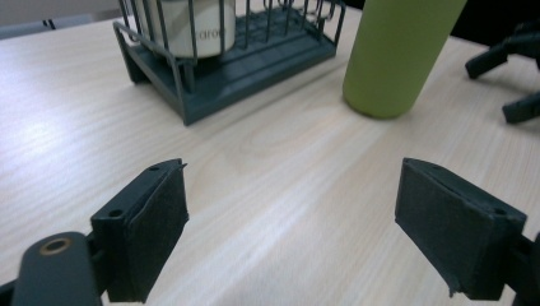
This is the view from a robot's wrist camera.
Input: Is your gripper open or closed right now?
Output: My gripper is open.
Input: Let me know how far beyond the spot seen at (399,54) pixel (287,61) sits along the viewing direction. I need it in cm. Round it.
Output: Roughly 9 cm.
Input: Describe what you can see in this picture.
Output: Two black gripper fingers reach over a pale wood-grain table holding a dark wire rack with a white container inside, a green cylindrical object, and some black items at the right edge.
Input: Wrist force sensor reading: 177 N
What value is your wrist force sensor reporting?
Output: My wrist force sensor is reporting 177 N.
Input: What's the camera depth reading for pixel (390,168) (cm)? Round it.
Output: Roughly 21 cm.
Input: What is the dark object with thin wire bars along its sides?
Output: A wire basket or rack
